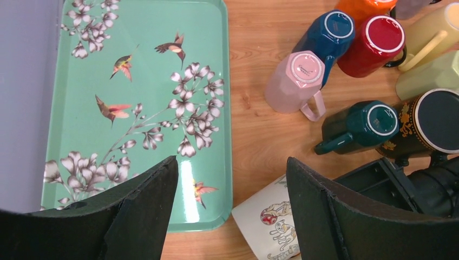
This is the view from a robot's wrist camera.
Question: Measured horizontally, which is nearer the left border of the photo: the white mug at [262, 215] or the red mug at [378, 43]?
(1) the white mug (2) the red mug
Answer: (1) the white mug

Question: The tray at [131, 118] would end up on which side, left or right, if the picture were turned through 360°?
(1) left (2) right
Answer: (1) left

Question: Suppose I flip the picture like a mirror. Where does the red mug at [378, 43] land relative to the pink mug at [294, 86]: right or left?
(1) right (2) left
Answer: (2) left

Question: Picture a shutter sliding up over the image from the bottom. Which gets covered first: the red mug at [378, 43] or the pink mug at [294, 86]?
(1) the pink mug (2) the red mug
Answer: (1) the pink mug

